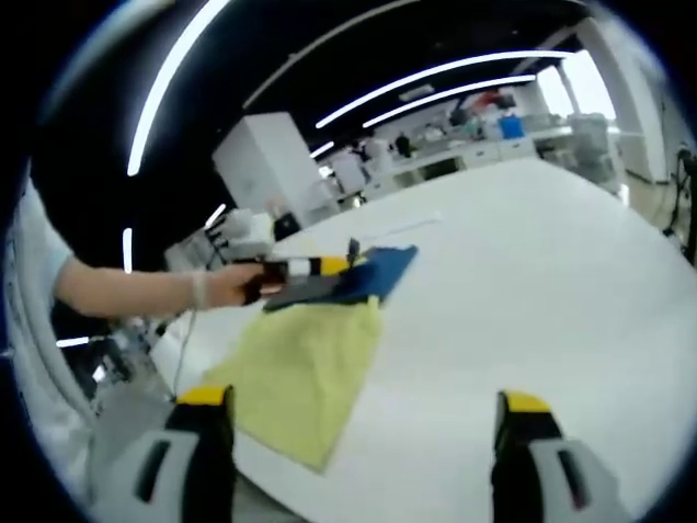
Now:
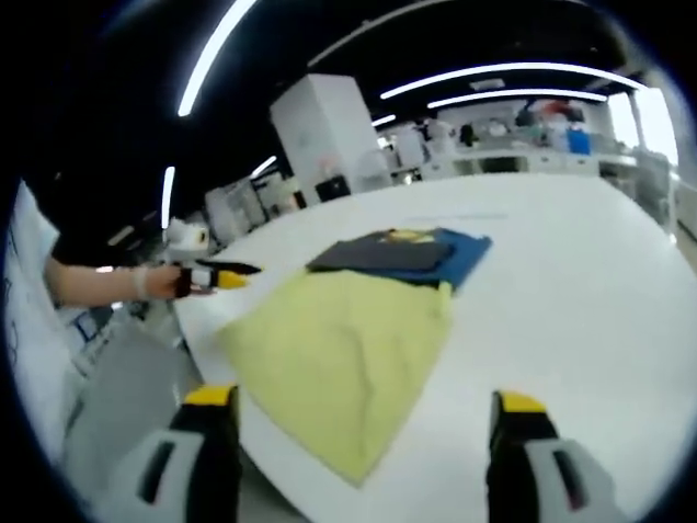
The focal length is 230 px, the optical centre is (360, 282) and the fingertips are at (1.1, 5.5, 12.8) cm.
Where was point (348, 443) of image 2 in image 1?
[309, 441]
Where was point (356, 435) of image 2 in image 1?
[314, 433]
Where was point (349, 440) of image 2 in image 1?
[309, 438]
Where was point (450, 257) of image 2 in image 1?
[377, 272]
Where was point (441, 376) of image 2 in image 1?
[374, 375]
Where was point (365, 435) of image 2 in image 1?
[321, 432]
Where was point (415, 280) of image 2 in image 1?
[347, 300]
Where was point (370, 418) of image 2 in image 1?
[324, 417]
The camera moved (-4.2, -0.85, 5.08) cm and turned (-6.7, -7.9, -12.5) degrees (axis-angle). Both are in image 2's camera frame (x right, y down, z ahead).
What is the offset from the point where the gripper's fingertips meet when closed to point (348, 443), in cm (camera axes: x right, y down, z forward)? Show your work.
Same point in image 1: (309, 441)
Lens distortion: large, but it mostly cancels out here
Corrected for the turn = (309, 441) rotated by (6.7, 7.9, 12.5) degrees = (316, 391)
Shift in y = 391 − 443 = -52 px
Pixels from centre = 391 − 282 = 109 px
Depth = (focal length × move down − pixels from centre × move ahead) ÷ shift = (230 × (-0.85) − 109 × 5.08) ÷ (-52) = (-195.5 − 553.72) ÷ (-52) = -749.22 ÷ (-52) = 14.4 cm
Right of the camera ≈ -0.9 cm
Down from the camera ≈ 12.3 cm
From the fingertips = (right, down, depth) − fingertips = (-0.9, 12.3, 14.4) − (1.1, 5.5, 12.8) = (-2.0, 6.8, 1.6) cm
If I closed now, would that point be between the fingertips? no
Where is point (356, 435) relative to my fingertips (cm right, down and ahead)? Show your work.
Same point in image 1: (314, 433)
Lens distortion: large, but it mostly cancels out here
Corrected for the turn = (314, 433) rotated by (6.7, 7.9, 12.5) degrees = (322, 385)
Shift in y = 385 − 435 = -50 px
Pixels from centre = 385 − 282 = 103 px
Depth = (focal length × move down − pixels from centre × move ahead) ÷ shift = (230 × (-0.85) − 103 × 5.08) ÷ (-50) = (-195.5 − 523.24) ÷ (-50) = -718.74 ÷ (-50) = 14.4 cm
Right of the camera ≈ -0.3 cm
Down from the camera ≈ 11.4 cm
From the fingertips = (right, down, depth) − fingertips = (-0.3, 11.4, 14.4) − (1.1, 5.5, 12.8) = (-1.4, 5.9, 1.6) cm
If I closed now, would that point be between the fingertips? no
